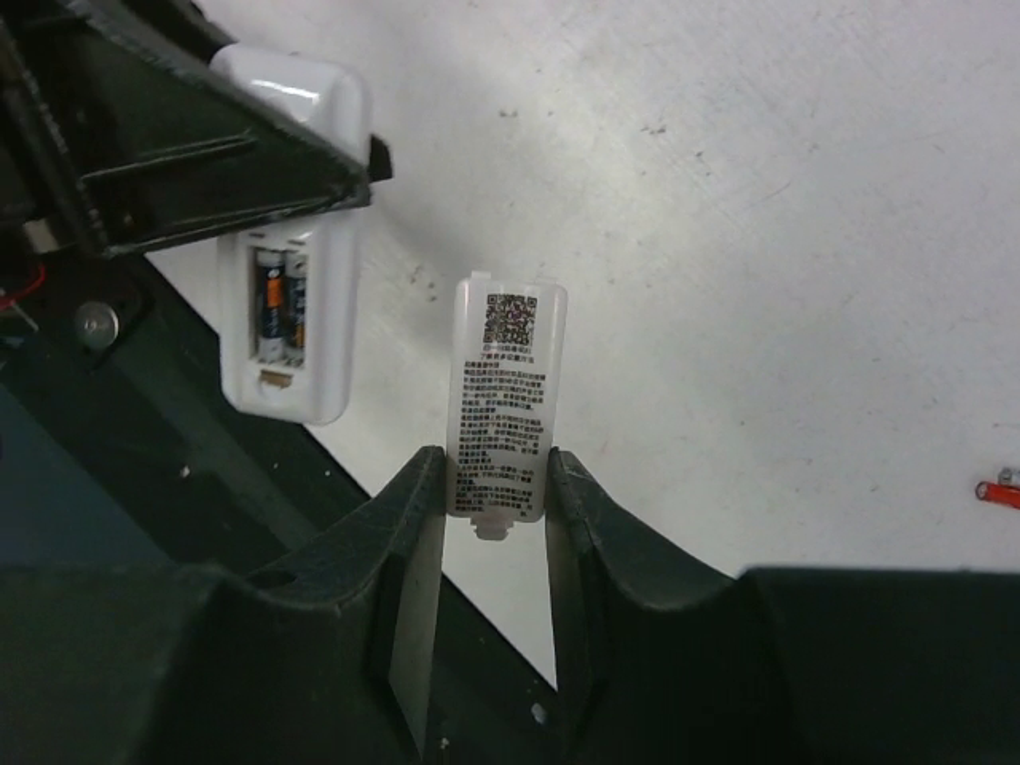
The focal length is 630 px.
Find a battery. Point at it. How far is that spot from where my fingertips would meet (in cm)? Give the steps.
Where the fingertips would meet: at (494, 459), depth ≈ 14.9 cm
Battery: at (266, 258), depth ≈ 21.0 cm
Forward = object depth - fingertip depth = 21.0 - 14.9 = 6.1 cm
Right of the fingertips ≈ -7.8 cm
Down from the fingertips ≈ -5.9 cm
Straight-line distance = √(forward² + right² + down²) = √(6.1² + (-7.8)² + (-5.9)²) = 11.5 cm
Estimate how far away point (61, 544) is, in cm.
42.7
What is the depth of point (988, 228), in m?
0.31
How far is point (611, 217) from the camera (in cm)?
34.0
